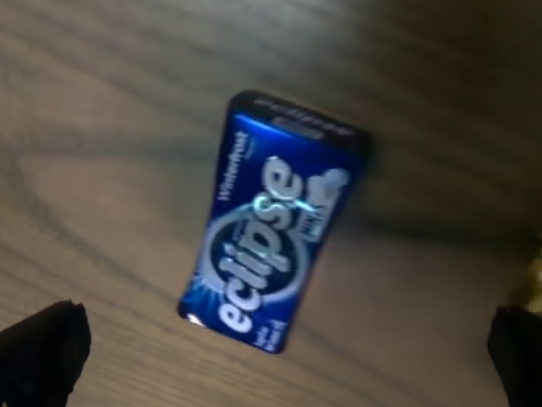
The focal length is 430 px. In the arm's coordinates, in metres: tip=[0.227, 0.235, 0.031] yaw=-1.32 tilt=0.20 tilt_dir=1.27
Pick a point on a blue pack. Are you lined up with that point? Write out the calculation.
Blue pack: at (291, 161)
Going straight down, the gripper lands at: (311, 248)
Offset right in the image ≈ -0.006 m
Offset up in the image ≈ 0.026 m
Image right, in the arm's axes = (cos(yaw), sin(yaw)) = (cos(-1.32), sin(-1.32)) = (0.248, -0.969)
Image up, in the arm's axes = (-sin(yaw), cos(yaw)) = (0.969, 0.248)
Move = offset right × image right + offset up × image up = -0.006 × (0.248, -0.969) + 0.026 × (0.969, 0.248) = (0.024, 0.012) m
Target = tip + move = (0.227, 0.235) + (0.024, 0.012) = (0.251, 0.247) m
Distance to move = √(0.024² + 0.012²) = 0.027 m
Lined up (within 0.02 m)? 0.027 ≥ 0.02, so no
